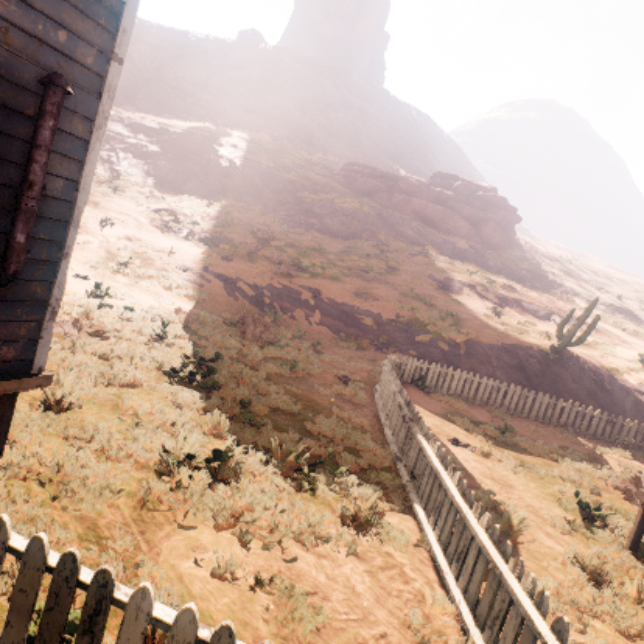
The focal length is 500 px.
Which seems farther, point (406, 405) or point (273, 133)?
point (273, 133)

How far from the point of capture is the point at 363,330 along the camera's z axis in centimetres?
2188

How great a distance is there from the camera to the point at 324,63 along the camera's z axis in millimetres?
69836

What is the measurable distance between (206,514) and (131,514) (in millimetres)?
785

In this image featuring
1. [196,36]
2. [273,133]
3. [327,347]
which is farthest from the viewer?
[196,36]

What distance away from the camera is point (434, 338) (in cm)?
2094

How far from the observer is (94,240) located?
848 inches

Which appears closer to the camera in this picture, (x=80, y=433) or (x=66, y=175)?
(x=66, y=175)

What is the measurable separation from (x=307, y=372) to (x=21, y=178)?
10527mm

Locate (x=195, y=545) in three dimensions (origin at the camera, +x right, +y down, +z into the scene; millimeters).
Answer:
(-1295, 2225, 5044)

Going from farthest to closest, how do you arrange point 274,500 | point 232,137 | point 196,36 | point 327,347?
point 196,36 > point 232,137 > point 327,347 > point 274,500

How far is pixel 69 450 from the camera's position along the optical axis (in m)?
5.89

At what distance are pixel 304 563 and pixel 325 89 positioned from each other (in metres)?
69.9

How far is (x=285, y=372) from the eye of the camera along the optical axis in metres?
12.9

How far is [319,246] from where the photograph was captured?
100 feet

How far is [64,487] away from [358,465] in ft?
16.0

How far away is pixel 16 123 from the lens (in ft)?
12.8

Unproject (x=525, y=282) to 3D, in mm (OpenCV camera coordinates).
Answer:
(15712, -3328, 41938)

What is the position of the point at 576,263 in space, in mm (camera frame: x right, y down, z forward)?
(27118, -6625, 58261)

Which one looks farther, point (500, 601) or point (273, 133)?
point (273, 133)

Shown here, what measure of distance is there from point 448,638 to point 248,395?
559 centimetres

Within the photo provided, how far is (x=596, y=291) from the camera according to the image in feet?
144

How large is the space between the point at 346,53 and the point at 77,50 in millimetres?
82965
